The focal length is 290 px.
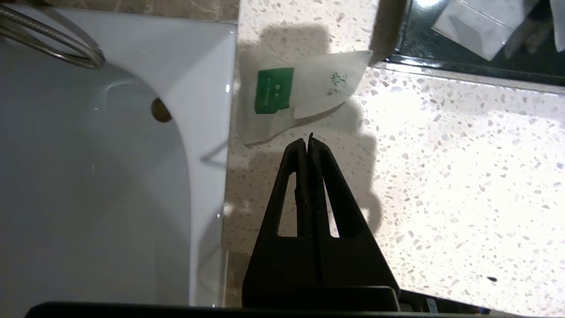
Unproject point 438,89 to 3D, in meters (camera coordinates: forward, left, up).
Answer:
(0.189, -0.103, 0.048)

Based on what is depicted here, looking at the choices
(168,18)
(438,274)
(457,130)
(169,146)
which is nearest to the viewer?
(457,130)

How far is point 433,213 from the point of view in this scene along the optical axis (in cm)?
20.9

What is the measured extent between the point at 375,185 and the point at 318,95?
8.5 centimetres

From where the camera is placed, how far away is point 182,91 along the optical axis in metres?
0.464

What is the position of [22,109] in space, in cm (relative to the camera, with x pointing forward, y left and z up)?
(85.8, 77.8, 15.8)

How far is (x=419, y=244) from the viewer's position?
0.216 m

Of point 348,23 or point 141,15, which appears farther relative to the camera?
point 141,15

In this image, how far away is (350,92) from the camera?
17.1 centimetres

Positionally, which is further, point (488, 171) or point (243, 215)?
point (243, 215)

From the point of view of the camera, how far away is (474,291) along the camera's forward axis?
216 mm

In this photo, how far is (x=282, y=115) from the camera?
0.182 metres

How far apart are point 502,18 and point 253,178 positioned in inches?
7.38

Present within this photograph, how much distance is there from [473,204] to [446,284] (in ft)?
0.220

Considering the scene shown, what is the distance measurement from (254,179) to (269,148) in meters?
0.028

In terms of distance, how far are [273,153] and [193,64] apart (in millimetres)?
304

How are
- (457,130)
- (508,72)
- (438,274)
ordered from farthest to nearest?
(438,274)
(457,130)
(508,72)

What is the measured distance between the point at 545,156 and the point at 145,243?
3.422ft

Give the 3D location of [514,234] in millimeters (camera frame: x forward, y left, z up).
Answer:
(201, -163, -51)

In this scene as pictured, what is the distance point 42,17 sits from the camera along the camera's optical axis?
1.610 ft

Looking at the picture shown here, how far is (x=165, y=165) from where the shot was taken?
93.1 centimetres

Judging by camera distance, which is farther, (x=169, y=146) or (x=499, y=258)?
(x=169, y=146)

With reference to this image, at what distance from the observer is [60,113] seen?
36.27 inches
